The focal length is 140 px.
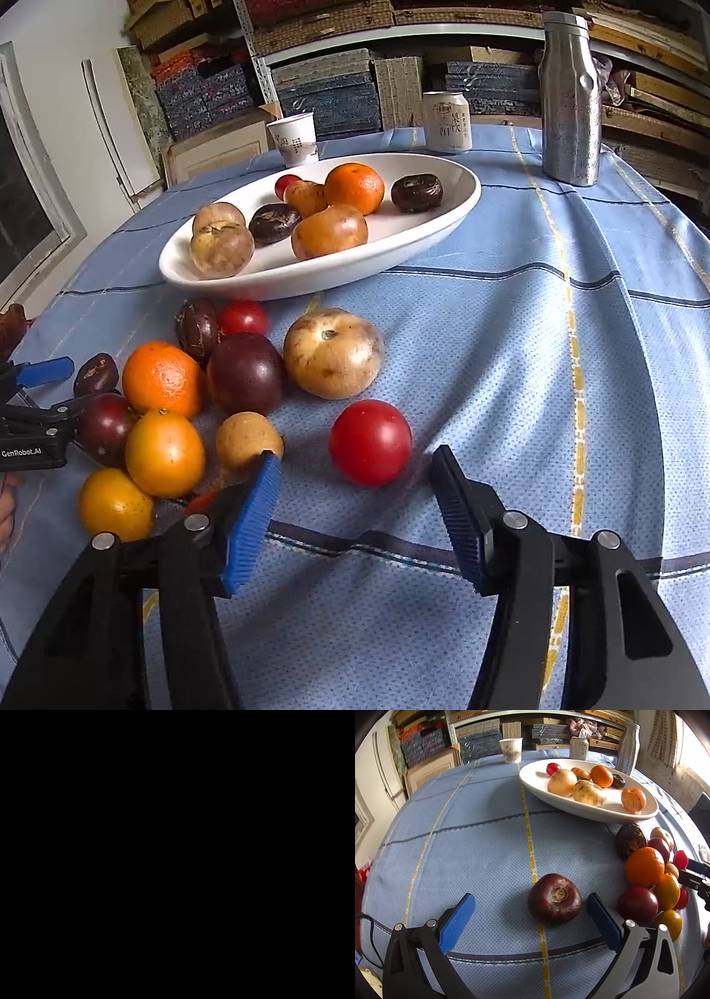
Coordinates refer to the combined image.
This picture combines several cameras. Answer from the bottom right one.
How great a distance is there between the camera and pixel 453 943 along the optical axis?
65mm

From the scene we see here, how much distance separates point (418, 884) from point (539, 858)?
15.2 centimetres

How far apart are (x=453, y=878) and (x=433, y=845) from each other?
77 mm

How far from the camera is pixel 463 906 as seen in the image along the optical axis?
89 millimetres

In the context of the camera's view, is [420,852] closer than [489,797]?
Yes

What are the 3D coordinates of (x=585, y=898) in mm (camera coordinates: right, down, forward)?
(50, 37, 112)

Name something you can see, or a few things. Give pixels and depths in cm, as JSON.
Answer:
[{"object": "white oval plate", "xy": [588, 813], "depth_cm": 13.0}, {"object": "dark red-brown round fruit", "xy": [554, 899], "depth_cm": 9.5}]

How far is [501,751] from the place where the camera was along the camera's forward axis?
0.94 metres

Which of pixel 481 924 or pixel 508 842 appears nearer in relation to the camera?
pixel 481 924

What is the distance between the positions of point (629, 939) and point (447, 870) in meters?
0.17

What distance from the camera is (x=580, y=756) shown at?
1.135 ft

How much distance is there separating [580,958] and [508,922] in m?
0.07

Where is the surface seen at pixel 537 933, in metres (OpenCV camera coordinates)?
(0.006, 0.061, 0.097)

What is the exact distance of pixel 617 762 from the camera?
31.0 cm

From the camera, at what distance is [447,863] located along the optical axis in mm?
142

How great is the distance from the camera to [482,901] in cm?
11.4

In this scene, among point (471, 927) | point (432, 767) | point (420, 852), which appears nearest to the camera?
point (471, 927)

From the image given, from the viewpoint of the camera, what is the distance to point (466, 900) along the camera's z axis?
96mm
